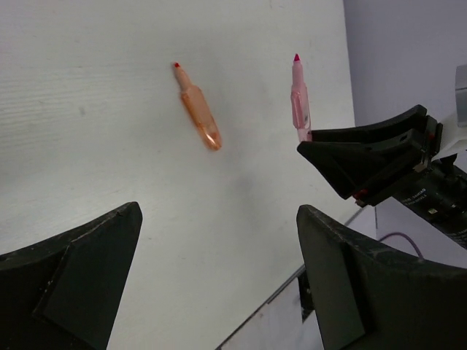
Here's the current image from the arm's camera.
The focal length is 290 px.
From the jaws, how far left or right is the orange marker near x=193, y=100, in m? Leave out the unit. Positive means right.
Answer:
-0.037
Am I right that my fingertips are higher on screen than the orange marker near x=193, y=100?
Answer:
no
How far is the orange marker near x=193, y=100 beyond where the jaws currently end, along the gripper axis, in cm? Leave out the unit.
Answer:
20.8
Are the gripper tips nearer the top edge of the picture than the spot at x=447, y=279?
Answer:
yes
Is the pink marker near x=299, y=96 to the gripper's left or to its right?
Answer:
right
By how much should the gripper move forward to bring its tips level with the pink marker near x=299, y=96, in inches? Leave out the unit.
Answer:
6.7
